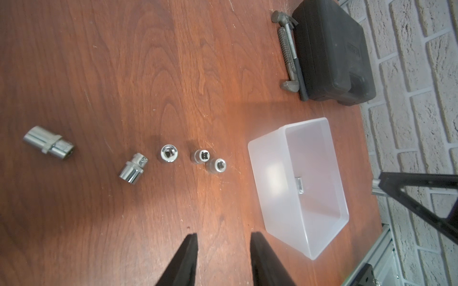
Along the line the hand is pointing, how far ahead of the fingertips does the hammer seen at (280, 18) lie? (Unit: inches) Approx. 12.8 in.
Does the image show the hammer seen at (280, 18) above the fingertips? Yes.
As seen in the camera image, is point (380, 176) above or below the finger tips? Above.
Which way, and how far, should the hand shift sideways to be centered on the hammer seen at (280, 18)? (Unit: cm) Right by 10.8 cm.
